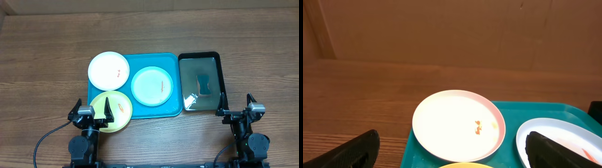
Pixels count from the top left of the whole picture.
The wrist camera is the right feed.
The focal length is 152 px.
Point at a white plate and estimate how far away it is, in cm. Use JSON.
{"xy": [457, 123], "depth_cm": 32.6}
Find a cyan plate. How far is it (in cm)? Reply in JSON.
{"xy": [557, 132], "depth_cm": 32.2}
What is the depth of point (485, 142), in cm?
28.8
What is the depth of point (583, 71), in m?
0.63
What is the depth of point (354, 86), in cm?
44.6
